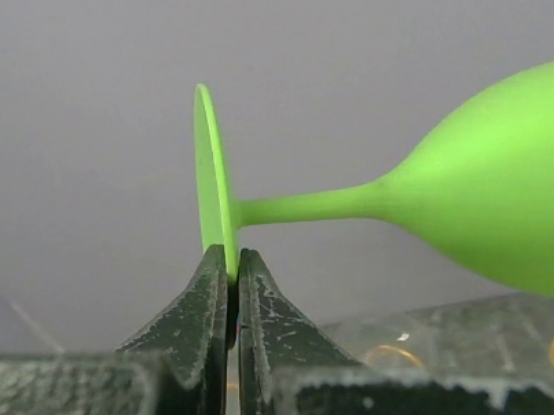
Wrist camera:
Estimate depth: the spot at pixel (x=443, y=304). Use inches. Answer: about 27.1 inches
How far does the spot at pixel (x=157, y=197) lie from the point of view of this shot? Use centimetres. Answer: about 51.8 centimetres
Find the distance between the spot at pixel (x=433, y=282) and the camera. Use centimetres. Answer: about 65.8 centimetres
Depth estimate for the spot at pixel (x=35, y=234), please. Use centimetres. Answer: about 53.3 centimetres
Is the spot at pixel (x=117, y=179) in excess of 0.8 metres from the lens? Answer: no
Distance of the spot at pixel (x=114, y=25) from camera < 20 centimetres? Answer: no
